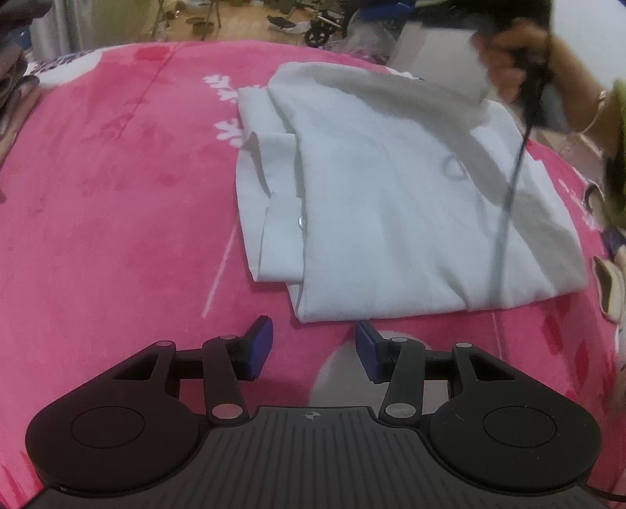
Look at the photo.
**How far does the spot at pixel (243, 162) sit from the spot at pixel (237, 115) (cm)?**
7.6 centimeters

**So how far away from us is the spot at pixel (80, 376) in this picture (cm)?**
Approximately 10.2 centimeters.

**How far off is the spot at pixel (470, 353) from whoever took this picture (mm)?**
Approximately 85 millimeters.

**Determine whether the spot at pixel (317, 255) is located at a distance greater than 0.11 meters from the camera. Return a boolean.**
True

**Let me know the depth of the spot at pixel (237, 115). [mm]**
218 millimeters, roughly.

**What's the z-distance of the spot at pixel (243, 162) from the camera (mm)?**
Somewhere near 175 millimeters.

